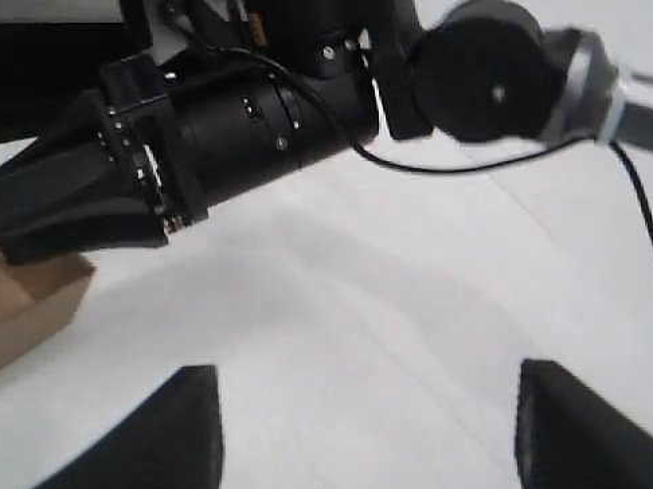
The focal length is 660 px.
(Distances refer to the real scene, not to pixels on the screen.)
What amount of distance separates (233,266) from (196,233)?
3.7cm

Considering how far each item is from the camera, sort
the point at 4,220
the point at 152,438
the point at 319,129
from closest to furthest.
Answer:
the point at 152,438
the point at 4,220
the point at 319,129

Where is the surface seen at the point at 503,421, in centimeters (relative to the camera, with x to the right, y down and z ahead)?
(14.4, 14.4, 54.0)

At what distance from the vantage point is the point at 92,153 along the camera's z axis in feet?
0.88

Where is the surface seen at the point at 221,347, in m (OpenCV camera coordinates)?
(-0.069, 0.067, 0.441)

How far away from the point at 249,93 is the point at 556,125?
138mm

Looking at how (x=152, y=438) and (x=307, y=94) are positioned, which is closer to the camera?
(x=152, y=438)

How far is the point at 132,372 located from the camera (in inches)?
15.62

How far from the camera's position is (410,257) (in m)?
0.63

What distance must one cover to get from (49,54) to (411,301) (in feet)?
1.16

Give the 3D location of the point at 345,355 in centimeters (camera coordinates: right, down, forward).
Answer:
(1.5, 8.3, 49.7)

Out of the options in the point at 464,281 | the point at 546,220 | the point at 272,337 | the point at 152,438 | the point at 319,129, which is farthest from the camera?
the point at 546,220

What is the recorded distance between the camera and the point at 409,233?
2.142 ft

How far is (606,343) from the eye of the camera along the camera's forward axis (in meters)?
0.72

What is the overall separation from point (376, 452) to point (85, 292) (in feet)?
0.71

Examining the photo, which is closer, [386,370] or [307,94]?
[307,94]

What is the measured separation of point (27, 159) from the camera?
0.28 metres

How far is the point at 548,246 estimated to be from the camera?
2.624 feet

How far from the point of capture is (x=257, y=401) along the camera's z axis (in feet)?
1.41

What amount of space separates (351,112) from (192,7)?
83 millimetres

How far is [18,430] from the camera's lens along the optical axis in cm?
34.3

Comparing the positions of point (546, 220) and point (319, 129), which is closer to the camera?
point (319, 129)

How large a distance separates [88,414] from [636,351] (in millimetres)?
605
